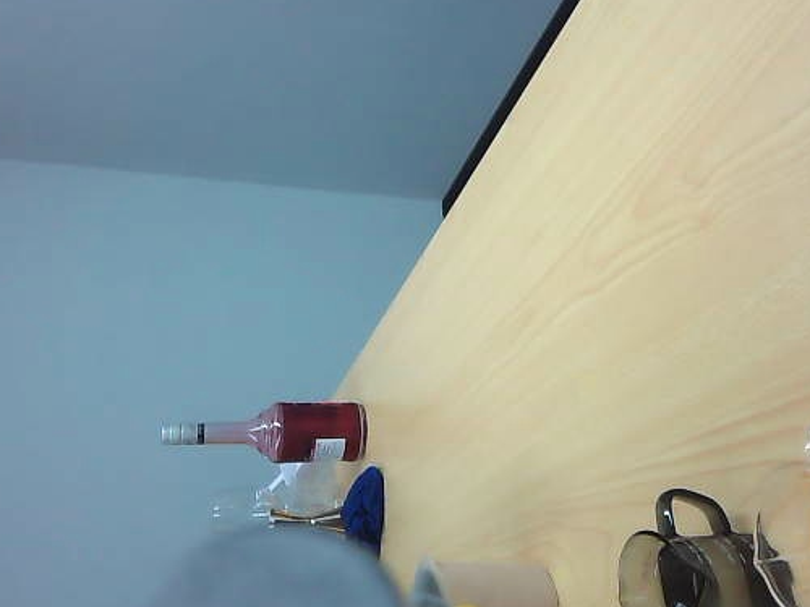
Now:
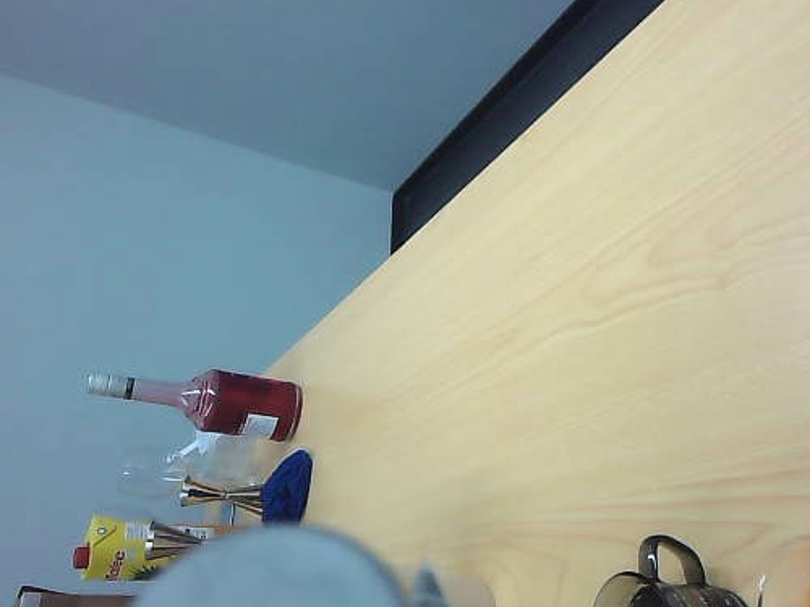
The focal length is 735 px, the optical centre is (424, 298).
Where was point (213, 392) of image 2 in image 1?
[279, 424]
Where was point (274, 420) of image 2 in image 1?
[342, 441]
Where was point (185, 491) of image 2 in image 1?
[272, 523]
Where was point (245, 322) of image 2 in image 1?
[320, 353]
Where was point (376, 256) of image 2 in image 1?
hidden
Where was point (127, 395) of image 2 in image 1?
[200, 441]
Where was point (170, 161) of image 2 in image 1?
[224, 212]
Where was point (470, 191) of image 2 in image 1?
[474, 183]
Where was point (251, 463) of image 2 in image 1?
[335, 487]
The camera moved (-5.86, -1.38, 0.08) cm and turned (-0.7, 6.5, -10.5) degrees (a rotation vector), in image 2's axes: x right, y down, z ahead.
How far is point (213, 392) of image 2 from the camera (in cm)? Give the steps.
Match in image 1: (279, 424)
Lens distortion: small
With the camera's turn undone = (279, 424) rotated by (0.7, -6.5, 10.5) degrees = (170, 381)
Disparity in x = 170 - 213 = -43 px
Pixels from centre = 170 - 424 = -254 px
Depth = (focal length × move right - pixels from centre × move ahead) / disparity = (735 × (-5.86) - (-254) × 0.08) / (-43) = (-4307.1 - (-20.32)) / (-43) = -4286.78 / (-43) = 99.7 cm
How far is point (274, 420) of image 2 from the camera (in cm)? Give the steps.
Match in image 1: (342, 441)
Lens distortion: small
With the camera's turn undone = (342, 441) rotated by (0.7, -6.5, 10.5) degrees = (232, 409)
Disparity in x = 232 - 274 = -42 px
Pixels from centre = 232 - 424 = -192 px
Depth = (focal length × move right - pixels from centre × move ahead) / disparity = (735 × (-5.86) - (-192) × 0.08) / (-42) = (-4307.1 - (-15.36)) / (-42) = -4291.74 / (-42) = 102.2 cm
